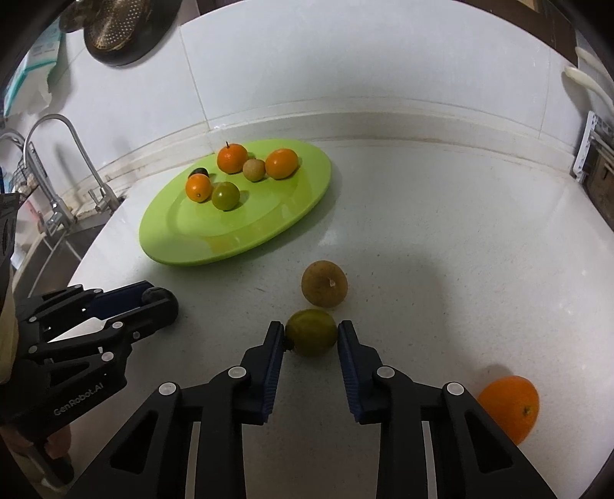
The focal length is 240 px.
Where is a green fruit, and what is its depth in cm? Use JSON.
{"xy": [312, 329], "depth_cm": 11.0}
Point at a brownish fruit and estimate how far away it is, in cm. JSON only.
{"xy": [322, 283], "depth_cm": 13.3}
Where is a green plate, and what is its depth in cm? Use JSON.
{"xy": [180, 231], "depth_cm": 21.3}
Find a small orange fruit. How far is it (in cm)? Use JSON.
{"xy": [282, 162], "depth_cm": 22.7}
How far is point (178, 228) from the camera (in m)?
0.22
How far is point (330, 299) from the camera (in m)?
0.13
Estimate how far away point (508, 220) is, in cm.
17.5
